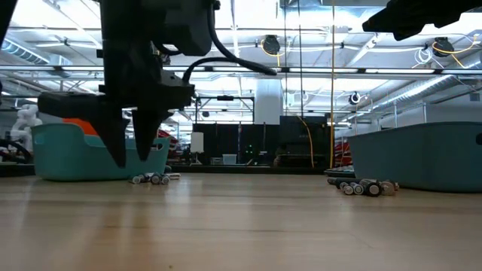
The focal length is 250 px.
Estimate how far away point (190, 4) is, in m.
0.235
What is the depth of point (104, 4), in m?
0.265
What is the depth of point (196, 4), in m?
0.239
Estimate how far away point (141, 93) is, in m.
0.268
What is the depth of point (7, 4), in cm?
37.6
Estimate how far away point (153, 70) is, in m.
0.285
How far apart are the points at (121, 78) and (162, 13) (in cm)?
8.4
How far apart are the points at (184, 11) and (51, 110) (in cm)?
15.6
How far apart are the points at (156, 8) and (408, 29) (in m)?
0.307
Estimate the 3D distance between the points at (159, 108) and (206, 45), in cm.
8.7
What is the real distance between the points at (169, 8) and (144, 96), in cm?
9.3
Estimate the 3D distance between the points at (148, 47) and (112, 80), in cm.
5.6
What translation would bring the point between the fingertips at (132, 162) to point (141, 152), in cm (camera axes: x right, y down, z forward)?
0.6, -1.4, 1.3
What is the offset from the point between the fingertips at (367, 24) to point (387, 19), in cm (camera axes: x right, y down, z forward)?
1.5, 0.2, -1.8
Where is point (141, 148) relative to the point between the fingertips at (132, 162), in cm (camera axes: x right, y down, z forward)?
0.6, -1.9, 1.2
